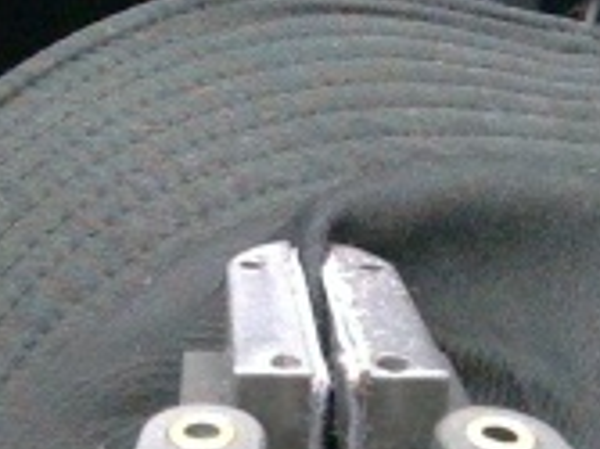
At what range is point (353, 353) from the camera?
82 millimetres

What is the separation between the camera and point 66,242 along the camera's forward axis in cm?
12.7

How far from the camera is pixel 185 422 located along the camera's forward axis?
7.1 cm

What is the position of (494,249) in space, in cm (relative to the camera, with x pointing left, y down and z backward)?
(-3.2, 0.4, -13.5)

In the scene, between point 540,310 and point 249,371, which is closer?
point 249,371

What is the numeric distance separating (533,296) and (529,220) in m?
0.01

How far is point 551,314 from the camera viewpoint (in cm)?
13.6

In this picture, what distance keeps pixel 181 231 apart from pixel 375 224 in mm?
31

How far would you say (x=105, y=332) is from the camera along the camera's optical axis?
11.8 centimetres

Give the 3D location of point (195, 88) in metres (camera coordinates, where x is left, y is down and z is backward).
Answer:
(0.019, -0.025, -0.141)

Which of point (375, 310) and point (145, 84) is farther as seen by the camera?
point (145, 84)

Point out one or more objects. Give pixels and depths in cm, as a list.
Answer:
- hat (185, 177): 13.1 cm

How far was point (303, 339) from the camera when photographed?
85 millimetres

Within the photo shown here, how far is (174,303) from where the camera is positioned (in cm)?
11.7

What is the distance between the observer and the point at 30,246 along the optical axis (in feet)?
0.42

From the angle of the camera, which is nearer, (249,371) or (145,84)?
(249,371)

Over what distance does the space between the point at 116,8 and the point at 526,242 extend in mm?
1368

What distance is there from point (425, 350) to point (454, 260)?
0.169ft
